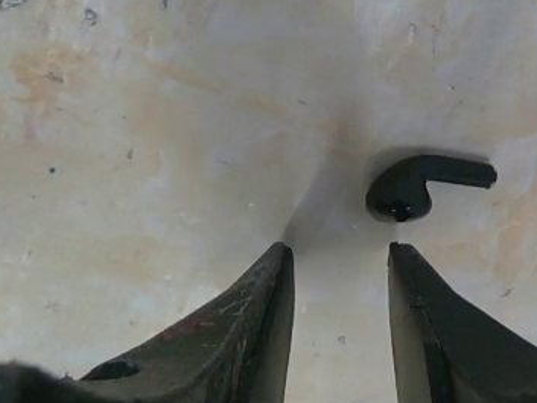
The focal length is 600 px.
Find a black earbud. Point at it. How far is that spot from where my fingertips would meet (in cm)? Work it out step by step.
Where the fingertips would meet: at (343, 253), depth ≈ 14.9 cm
Black earbud: at (419, 181), depth ≈ 14.5 cm
Ahead = object depth - fingertip depth = 14.5 - 14.9 = -0.4 cm
Right of the fingertips ≈ 1.8 cm
Down from the fingertips ≈ -1.8 cm
Total distance = √(ahead² + right² + down²) = √((-0.4)² + 1.8² + (-1.8)²) = 2.6 cm
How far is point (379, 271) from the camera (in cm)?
16.1
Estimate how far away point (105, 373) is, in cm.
7.0
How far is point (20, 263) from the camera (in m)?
0.14
